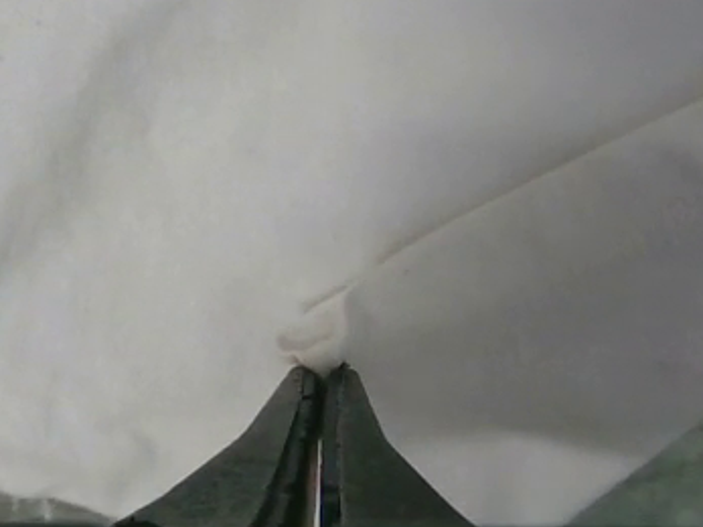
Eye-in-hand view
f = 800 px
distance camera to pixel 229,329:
16.3 centimetres.
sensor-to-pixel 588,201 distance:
14.5 centimetres.
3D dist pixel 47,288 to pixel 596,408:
11.4 centimetres.
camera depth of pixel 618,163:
14.2 centimetres.
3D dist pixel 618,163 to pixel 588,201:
0.9 centimetres.
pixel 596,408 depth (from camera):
16.1 centimetres.
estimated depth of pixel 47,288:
16.0 centimetres.
